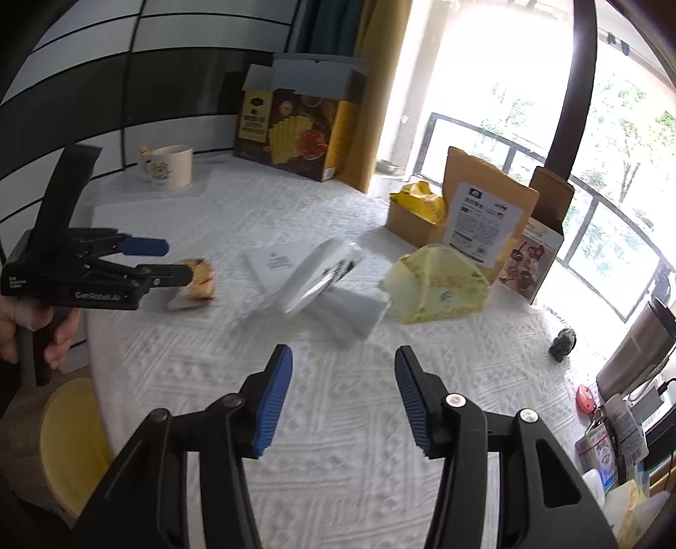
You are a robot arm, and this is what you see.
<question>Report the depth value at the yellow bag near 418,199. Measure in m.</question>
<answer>roughly 0.424 m</answer>
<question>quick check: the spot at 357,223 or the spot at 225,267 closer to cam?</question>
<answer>the spot at 225,267</answer>
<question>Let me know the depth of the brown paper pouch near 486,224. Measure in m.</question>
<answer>roughly 0.306 m</answer>
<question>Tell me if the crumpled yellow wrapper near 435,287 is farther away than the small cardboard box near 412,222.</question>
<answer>no</answer>
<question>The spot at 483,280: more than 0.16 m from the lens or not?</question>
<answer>yes</answer>
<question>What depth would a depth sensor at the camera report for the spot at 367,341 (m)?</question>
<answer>roughly 0.247 m</answer>
